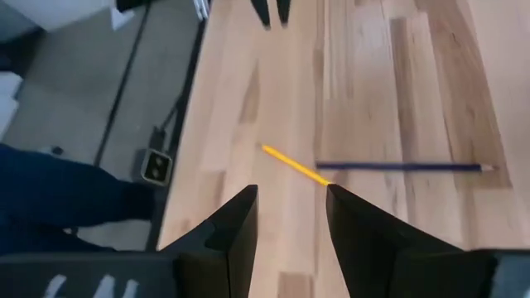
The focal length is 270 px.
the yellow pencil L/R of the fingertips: Left.
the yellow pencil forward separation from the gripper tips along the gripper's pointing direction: 239 mm.
